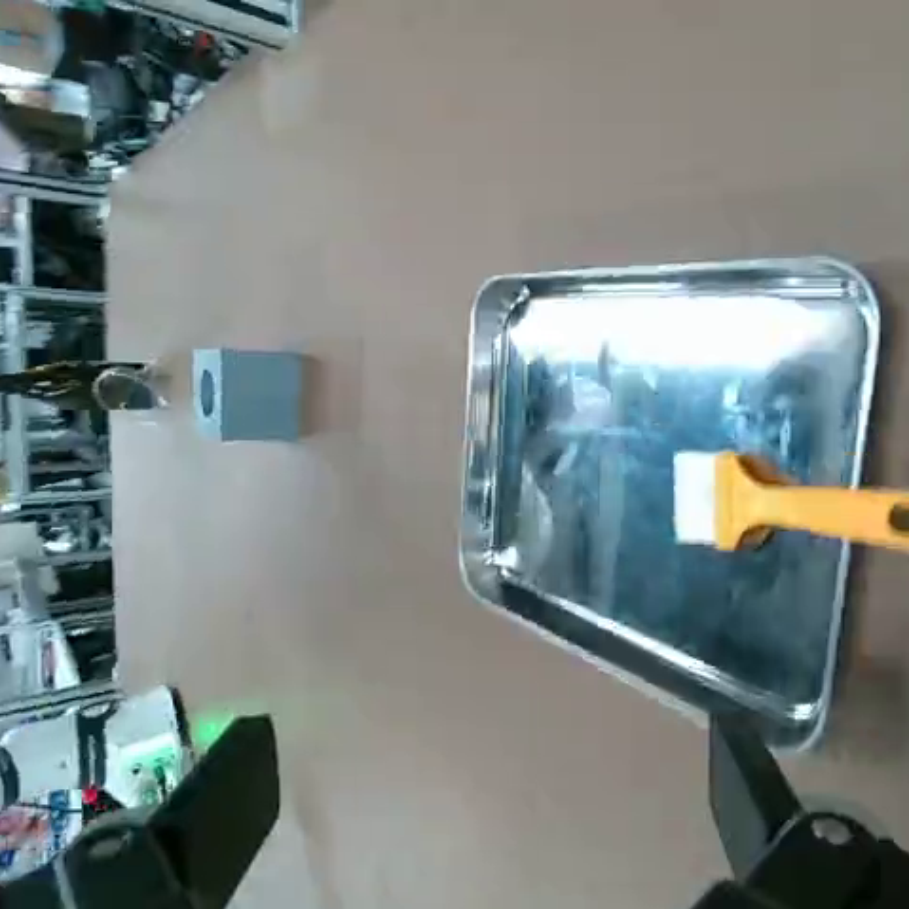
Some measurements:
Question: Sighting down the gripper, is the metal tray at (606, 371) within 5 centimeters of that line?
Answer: no

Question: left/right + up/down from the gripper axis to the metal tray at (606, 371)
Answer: right by 4.4 centimeters / up by 7.3 centimeters

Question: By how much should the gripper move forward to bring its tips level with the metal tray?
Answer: 25.8 centimeters

